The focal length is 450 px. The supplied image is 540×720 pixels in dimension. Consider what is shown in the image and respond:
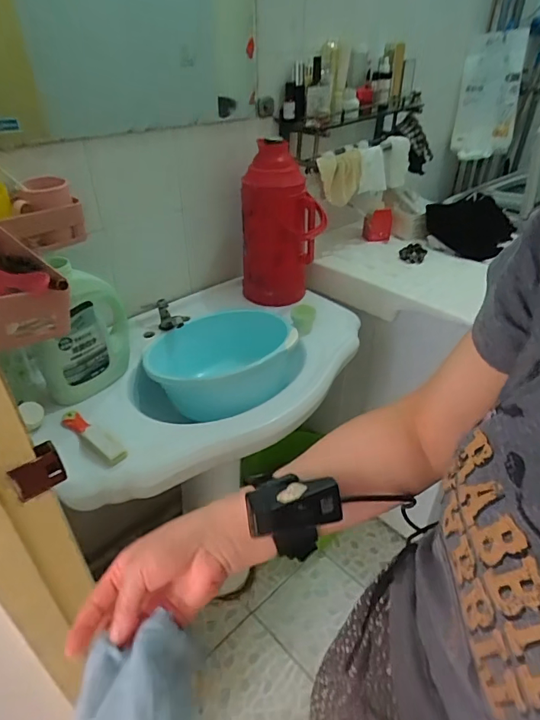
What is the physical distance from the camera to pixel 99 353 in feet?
2.792

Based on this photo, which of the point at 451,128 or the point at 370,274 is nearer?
the point at 370,274

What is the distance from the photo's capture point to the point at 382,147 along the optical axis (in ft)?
4.589

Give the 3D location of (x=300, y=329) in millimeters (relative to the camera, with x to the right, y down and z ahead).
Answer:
(73, -73, 1069)

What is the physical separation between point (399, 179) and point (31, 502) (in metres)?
1.470

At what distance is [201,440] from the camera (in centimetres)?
79.7

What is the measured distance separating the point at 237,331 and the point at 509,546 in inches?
34.27

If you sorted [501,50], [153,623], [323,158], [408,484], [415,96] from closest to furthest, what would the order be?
1. [153,623]
2. [408,484]
3. [323,158]
4. [415,96]
5. [501,50]

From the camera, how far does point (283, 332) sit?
1.081 m

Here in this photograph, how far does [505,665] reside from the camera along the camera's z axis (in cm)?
20.5

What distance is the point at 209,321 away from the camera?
1.034m

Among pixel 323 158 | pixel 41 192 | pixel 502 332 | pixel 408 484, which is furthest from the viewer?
pixel 323 158

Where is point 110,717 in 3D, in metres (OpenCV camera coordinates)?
(-0.105, 0.236, 0.296)

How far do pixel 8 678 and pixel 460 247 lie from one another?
150.4 cm

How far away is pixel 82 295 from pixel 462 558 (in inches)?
29.15

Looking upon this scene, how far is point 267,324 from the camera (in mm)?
1072

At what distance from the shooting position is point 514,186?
7.797 ft

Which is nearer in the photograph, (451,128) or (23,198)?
(23,198)

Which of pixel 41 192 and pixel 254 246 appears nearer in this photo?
pixel 41 192

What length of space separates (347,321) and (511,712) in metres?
1.007

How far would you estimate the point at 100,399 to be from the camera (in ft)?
2.817

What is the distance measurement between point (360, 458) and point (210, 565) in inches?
5.78

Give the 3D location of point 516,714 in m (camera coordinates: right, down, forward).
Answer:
(0.109, 0.156, 0.197)
